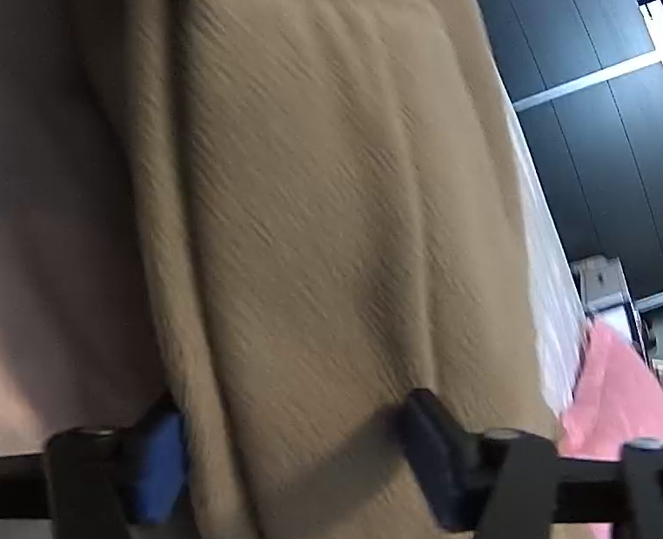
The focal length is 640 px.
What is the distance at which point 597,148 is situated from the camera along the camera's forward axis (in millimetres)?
2370

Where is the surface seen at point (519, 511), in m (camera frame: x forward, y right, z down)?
(0.075, 0.023, 0.030)

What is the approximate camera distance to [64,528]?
68 mm

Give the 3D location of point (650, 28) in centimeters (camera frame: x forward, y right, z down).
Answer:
(218.8, 123.6, -91.4)

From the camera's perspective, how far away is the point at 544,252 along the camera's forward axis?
3.977 feet

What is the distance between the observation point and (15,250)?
144mm

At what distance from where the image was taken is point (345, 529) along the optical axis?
5.10 inches

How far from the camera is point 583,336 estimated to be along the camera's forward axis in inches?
56.51

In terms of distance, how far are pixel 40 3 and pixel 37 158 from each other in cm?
5.2

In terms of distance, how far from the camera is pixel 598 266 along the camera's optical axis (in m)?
2.169

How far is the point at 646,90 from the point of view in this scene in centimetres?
225.4

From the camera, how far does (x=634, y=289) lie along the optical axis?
2.449 meters

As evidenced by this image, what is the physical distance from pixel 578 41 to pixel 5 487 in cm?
259.4

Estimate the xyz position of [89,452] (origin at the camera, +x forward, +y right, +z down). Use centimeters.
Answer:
(8.8, -3.5, 2.7)
